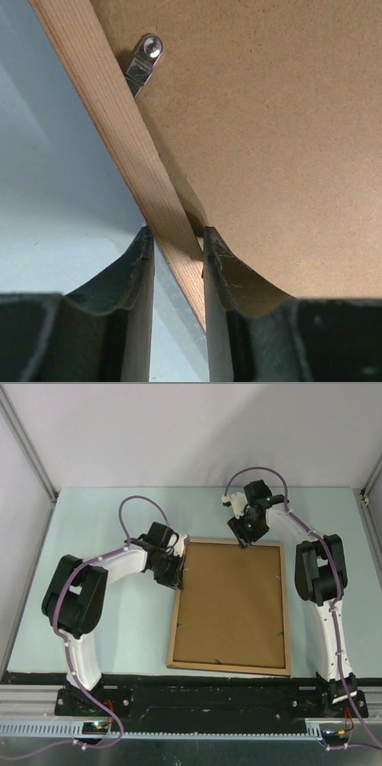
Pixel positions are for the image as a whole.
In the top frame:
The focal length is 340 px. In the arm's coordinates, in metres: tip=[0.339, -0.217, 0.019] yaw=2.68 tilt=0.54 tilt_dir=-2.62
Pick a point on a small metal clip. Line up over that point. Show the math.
Small metal clip: at (141, 62)
Where the gripper would land: (181, 235)
Offset right in the picture ≈ -0.014 m
Offset up in the picture ≈ 0.070 m
Picture right, in the arm's axes = (cos(yaw), sin(yaw)) = (cos(2.68), sin(2.68)) = (-0.895, 0.445)
Picture up, in the arm's axes = (-sin(yaw), cos(yaw)) = (-0.445, -0.895)
Move = offset right · picture right + offset up · picture up = -0.014 · (-0.895, 0.445) + 0.070 · (-0.445, -0.895) = (-0.019, -0.069) m
Goal = tip + move = (0.339, -0.217) + (-0.019, -0.069) = (0.320, -0.286) m
Length of the move = √((-0.019)² + (-0.069)²) = 0.072 m
Lined up before the move (within 0.02 m)? 0.072 ≥ 0.02, so no
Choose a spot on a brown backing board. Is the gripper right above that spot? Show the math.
Brown backing board: at (339, 159)
Where the gripper would land: (181, 235)
Offset right in the picture ≈ 0.079 m
Offset up in the picture ≈ 0.025 m
Picture right, in the arm's axes = (cos(yaw), sin(yaw)) = (cos(2.68), sin(2.68)) = (-0.895, 0.445)
Picture up, in the arm's axes = (-sin(yaw), cos(yaw)) = (-0.445, -0.895)
Move = offset right · picture right + offset up · picture up = 0.079 · (-0.895, 0.445) + 0.025 · (-0.445, -0.895) = (-0.082, 0.013) m
Goal = tip + move = (0.339, -0.217) + (-0.082, 0.013) = (0.257, -0.204) m
Length of the move = √((-0.082)² + 0.013²) = 0.083 m
Lined up (within 0.02 m)? 0.083 ≥ 0.02, so no
